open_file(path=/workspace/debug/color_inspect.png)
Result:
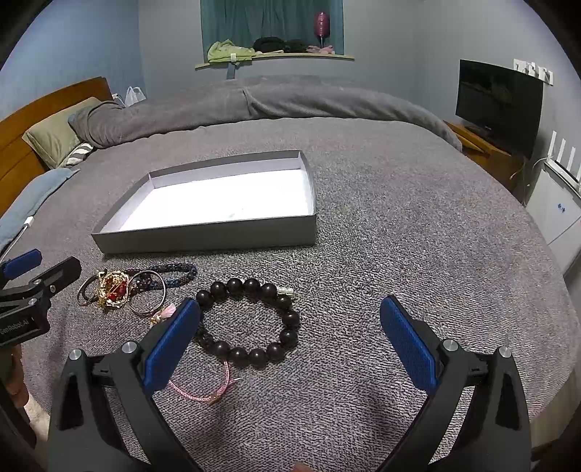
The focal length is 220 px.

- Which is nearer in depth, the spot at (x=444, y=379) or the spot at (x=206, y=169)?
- The spot at (x=444, y=379).
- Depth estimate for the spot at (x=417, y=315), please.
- 16.7cm.
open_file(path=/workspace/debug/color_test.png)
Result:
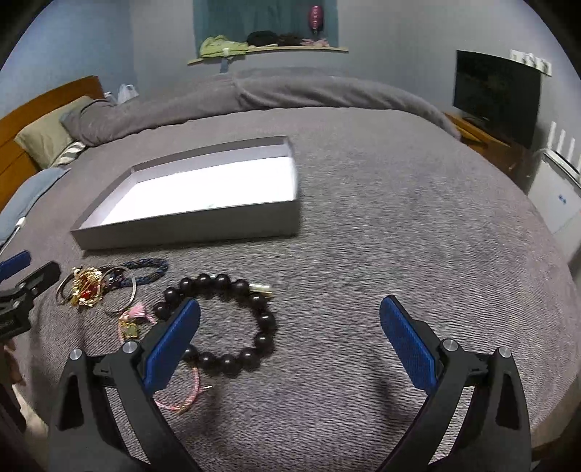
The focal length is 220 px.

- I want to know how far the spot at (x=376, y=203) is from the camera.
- 22.8cm.
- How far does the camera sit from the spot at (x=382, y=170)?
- 28.8cm.
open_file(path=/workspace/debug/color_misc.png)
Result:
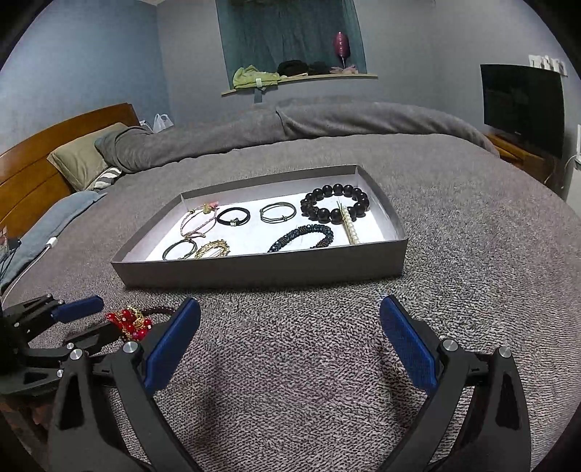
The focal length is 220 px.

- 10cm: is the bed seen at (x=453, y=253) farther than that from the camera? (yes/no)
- Yes.
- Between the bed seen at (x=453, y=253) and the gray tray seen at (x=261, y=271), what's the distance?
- 17.1cm.
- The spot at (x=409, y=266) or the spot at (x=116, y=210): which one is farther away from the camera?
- The spot at (x=116, y=210).
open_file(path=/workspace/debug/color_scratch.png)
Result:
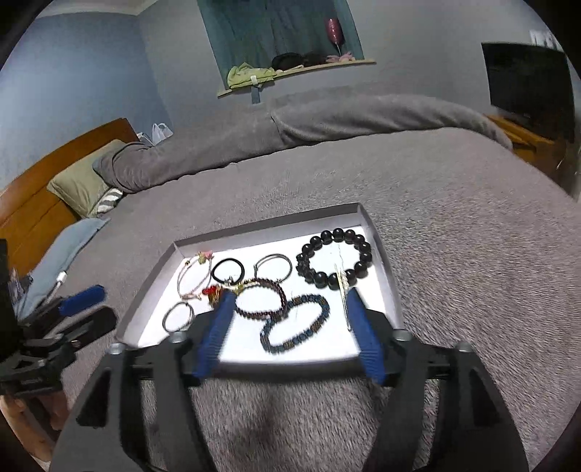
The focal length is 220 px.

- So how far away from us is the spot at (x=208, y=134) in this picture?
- 88.2cm.
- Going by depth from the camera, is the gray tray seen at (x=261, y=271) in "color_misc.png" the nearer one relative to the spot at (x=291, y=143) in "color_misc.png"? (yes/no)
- Yes.
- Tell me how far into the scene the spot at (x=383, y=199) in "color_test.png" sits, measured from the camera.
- 23.3cm.
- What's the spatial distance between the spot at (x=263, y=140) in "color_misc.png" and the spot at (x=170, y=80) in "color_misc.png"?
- 220.9cm.
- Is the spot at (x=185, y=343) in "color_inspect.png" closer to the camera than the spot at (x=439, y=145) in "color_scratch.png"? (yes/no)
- Yes.
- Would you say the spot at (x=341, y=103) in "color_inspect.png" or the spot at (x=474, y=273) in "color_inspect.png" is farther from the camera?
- The spot at (x=341, y=103) in "color_inspect.png".
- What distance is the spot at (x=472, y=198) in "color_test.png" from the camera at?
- 22.8cm.
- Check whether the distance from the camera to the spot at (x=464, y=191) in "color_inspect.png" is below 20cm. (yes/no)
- No.
